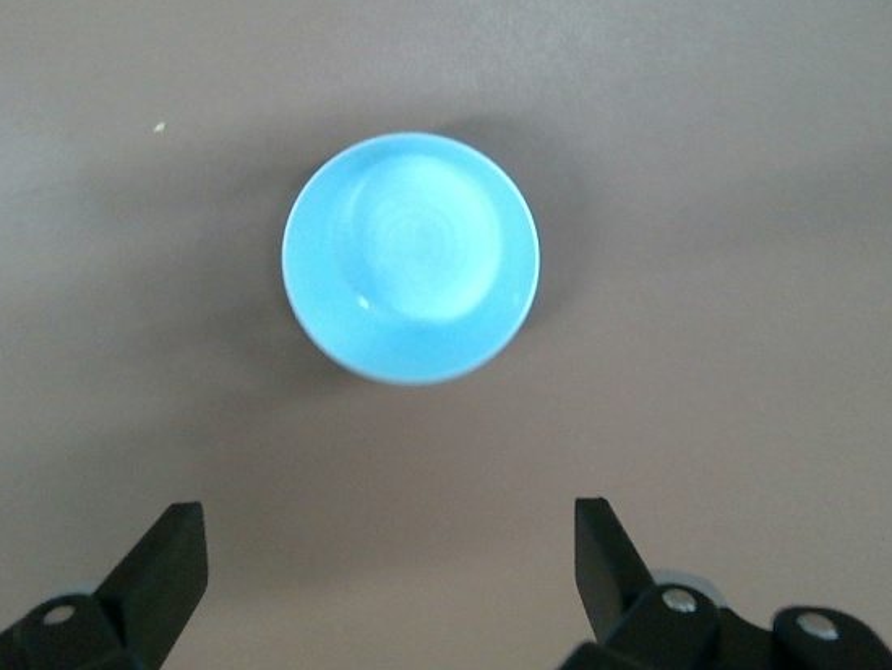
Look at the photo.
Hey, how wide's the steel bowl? No steel bowl in view, so I can't say.
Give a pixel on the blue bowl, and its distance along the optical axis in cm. (411, 257), 33.9 cm
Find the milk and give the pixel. No milk in view, so I can't say.
